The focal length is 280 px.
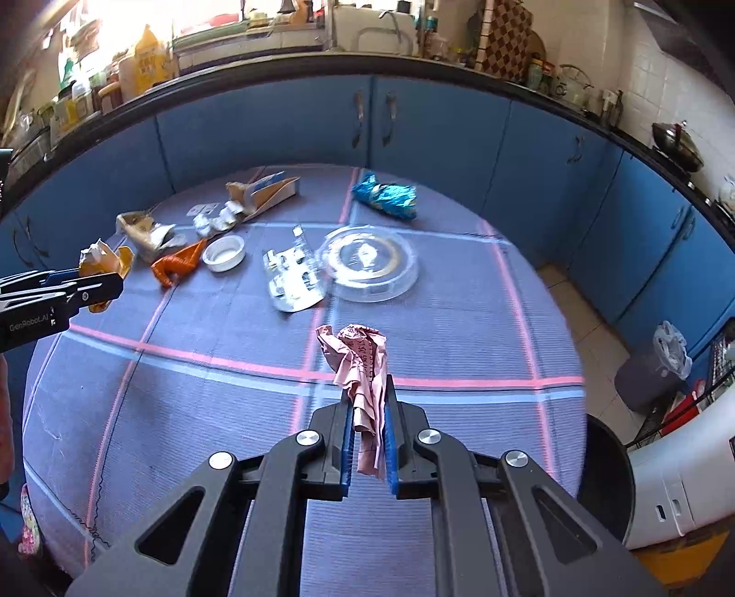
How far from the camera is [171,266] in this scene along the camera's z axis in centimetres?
21.7

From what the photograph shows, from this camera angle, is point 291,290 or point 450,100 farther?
point 450,100

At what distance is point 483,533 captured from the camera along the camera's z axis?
0.041 m

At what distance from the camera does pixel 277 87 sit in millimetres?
330

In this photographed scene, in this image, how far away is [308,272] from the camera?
23.0 centimetres

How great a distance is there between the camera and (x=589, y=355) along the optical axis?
0.902 meters

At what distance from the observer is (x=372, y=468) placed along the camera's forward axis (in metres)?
0.102

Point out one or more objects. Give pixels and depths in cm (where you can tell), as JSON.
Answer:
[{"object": "yellow wrapper", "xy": [104, 260]}, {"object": "blister pack", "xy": [292, 276], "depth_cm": 22.7}, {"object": "black bin", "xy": [607, 464]}, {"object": "crumpled pink wrapper", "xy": [361, 363], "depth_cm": 10.8}, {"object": "clear round lid", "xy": [372, 264]}]

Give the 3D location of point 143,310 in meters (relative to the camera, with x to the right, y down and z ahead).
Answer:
(-0.206, -0.001, 0.200)

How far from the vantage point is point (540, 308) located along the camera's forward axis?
0.218 m

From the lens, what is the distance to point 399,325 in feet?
0.665

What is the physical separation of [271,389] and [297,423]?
2.9 centimetres

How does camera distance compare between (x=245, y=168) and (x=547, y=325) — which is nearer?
(x=547, y=325)

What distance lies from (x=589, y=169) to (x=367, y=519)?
128.2cm

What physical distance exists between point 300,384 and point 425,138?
21.84 inches

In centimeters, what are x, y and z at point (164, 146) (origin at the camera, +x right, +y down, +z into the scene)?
(-33.2, -27.0, 31.3)

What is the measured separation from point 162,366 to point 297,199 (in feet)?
0.784

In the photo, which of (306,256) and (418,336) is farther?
(306,256)
